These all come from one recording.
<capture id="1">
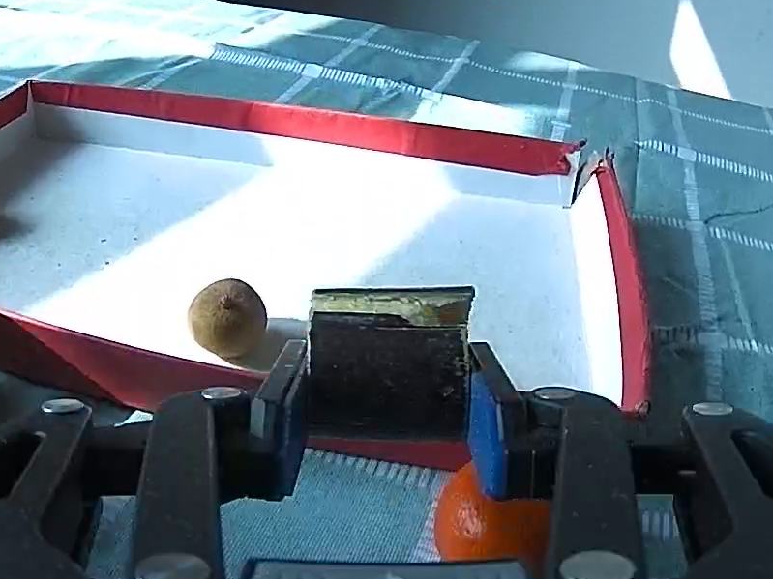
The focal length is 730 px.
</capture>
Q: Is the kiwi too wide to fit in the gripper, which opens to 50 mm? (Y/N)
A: N
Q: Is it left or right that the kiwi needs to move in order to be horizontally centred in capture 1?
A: Right
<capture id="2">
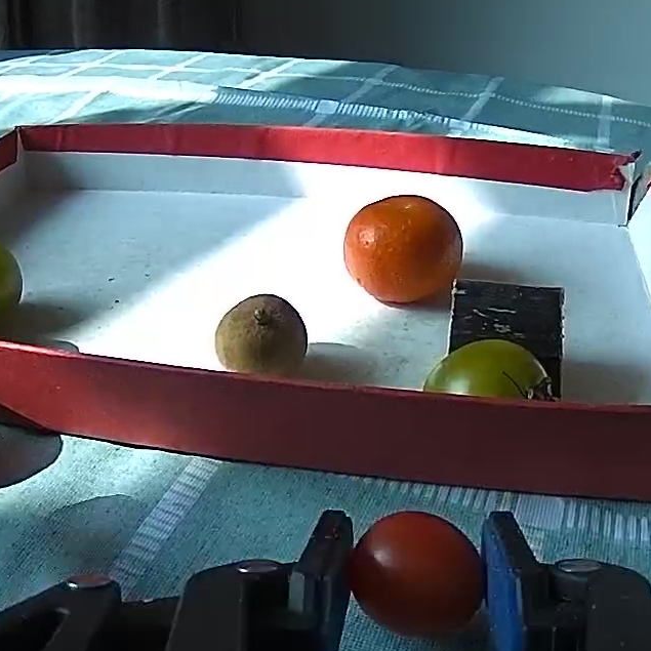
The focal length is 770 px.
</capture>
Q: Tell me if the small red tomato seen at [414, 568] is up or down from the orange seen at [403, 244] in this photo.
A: Down
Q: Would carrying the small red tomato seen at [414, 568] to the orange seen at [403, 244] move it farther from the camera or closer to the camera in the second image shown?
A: Farther
